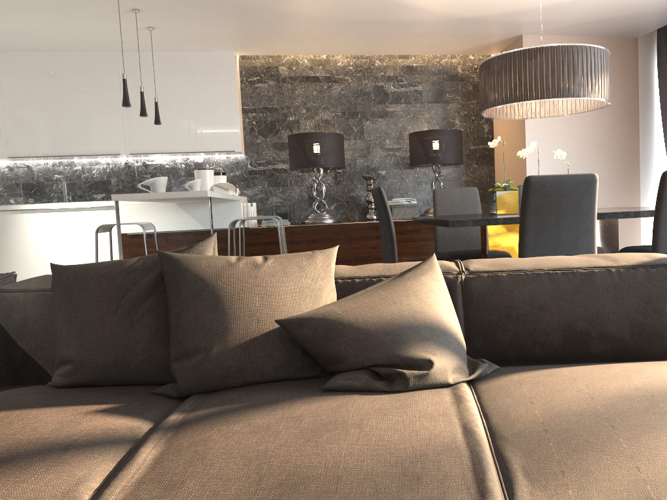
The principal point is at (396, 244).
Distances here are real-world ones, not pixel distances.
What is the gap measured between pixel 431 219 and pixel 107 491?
2.67 meters

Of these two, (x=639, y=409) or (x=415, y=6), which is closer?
(x=639, y=409)

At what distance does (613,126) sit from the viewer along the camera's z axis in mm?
6077

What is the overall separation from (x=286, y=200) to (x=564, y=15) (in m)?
3.42

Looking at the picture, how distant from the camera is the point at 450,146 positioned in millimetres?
6093

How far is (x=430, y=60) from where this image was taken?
6605mm

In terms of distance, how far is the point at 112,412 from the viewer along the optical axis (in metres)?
1.24

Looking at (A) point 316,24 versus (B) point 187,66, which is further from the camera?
(B) point 187,66

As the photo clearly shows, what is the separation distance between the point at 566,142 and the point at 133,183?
182 inches

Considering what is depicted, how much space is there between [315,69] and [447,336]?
5.55 metres

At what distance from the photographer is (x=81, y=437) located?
3.69 feet

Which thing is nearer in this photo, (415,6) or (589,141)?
(415,6)

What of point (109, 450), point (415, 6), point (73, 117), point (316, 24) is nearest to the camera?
point (109, 450)

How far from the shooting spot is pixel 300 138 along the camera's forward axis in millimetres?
5868

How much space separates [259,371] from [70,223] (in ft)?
16.2

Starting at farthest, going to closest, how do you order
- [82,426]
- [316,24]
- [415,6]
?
[316,24], [415,6], [82,426]

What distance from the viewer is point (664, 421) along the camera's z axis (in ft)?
3.52

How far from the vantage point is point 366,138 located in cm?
655

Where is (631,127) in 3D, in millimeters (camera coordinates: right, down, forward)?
(2516, -1253, 6132)

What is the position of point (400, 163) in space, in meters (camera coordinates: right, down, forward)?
(0.04, -0.93, 6.63)

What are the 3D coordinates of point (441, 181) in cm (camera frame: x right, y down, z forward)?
(50, -69, 635)

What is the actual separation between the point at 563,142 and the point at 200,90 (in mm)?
3782

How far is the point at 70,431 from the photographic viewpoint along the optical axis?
114 centimetres
